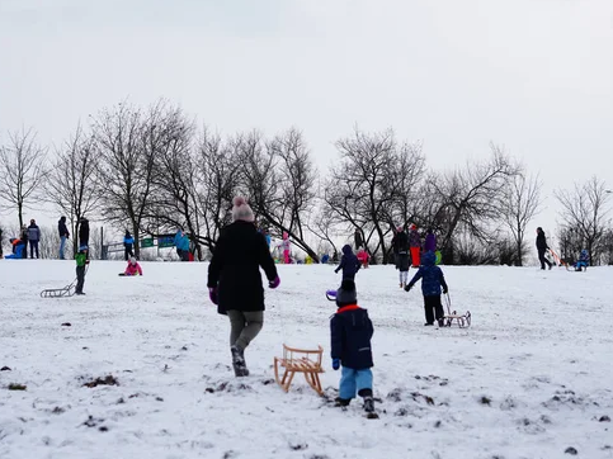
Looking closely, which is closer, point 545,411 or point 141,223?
point 545,411

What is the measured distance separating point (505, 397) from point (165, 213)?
139ft

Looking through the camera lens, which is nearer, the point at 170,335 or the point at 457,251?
the point at 170,335

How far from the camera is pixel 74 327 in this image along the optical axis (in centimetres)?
1030

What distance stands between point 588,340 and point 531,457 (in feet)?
22.8

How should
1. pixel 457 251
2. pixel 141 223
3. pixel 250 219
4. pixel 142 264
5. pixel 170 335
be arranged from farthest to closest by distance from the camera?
pixel 457 251
pixel 141 223
pixel 142 264
pixel 170 335
pixel 250 219

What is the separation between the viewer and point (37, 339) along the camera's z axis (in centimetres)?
911

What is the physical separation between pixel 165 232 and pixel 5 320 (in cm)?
3631

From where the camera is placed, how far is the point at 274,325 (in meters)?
11.5

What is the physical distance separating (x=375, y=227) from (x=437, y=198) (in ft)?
22.2

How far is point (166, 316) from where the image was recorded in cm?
1215

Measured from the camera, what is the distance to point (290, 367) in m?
6.56

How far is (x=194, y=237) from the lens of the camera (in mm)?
46945

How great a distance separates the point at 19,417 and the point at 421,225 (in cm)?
4564

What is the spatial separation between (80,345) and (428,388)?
4.97 metres

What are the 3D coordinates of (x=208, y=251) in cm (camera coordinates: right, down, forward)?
(-894, 203, 5470)

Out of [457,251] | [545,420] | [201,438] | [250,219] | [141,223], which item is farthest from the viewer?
[457,251]

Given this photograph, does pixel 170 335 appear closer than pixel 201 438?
No

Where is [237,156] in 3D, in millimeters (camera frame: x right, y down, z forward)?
(-5815, -6188, 50827)

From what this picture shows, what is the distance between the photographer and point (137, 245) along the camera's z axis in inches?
1532

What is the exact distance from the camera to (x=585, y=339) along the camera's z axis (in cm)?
1138

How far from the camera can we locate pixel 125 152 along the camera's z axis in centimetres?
4112

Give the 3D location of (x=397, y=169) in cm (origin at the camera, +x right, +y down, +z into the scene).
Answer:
(760, -502, 5053)
